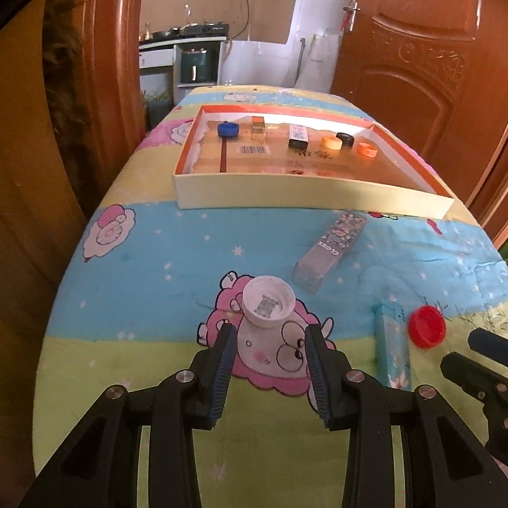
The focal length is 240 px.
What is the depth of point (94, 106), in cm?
16.4
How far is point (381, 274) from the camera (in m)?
0.173
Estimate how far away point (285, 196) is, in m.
0.196
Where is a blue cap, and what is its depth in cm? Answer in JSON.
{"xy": [228, 129], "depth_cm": 28.0}
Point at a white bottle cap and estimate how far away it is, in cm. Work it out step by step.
Pixel: (269, 300)
Endpoints: (242, 301), (295, 301)
Size in the image = 295 - 242 = 53 px
Real size: about 3.1 cm
Depth = focal length * real size / size in the image = 240 * 3.1 / 53 = 14.0 cm
